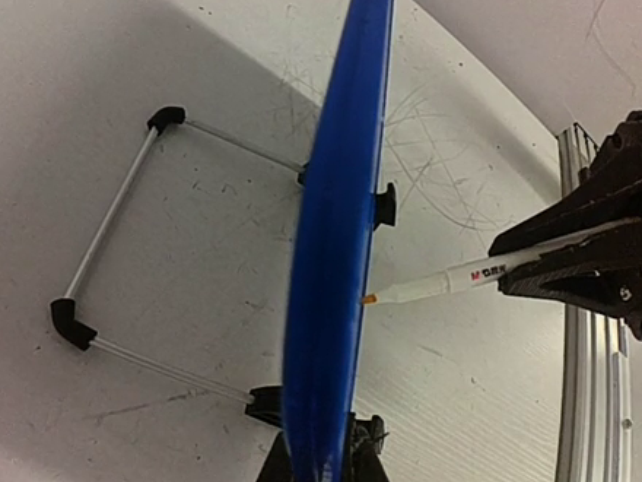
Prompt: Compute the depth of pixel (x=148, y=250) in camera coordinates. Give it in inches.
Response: Around 9.8in.

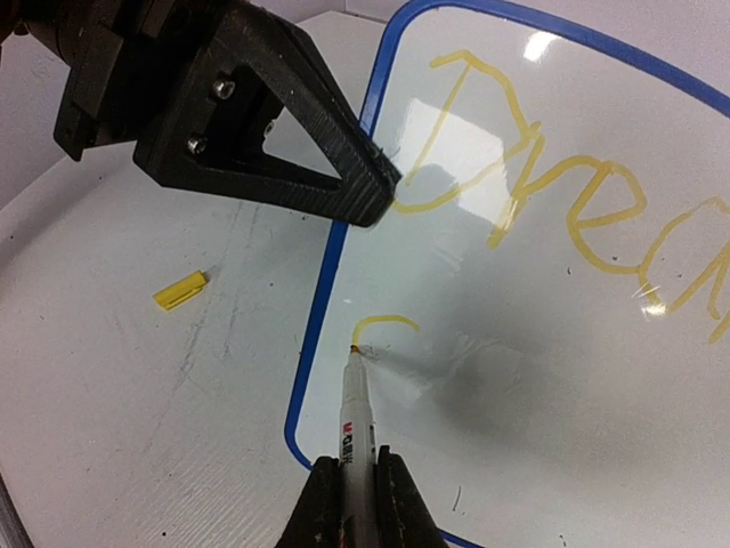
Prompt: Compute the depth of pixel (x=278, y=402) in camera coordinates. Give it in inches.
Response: Around 9.0in.

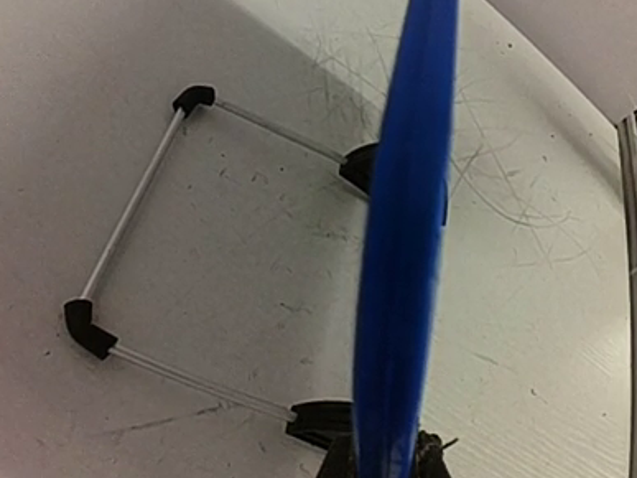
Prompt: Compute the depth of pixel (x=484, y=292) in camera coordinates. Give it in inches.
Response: Around 13.9in.

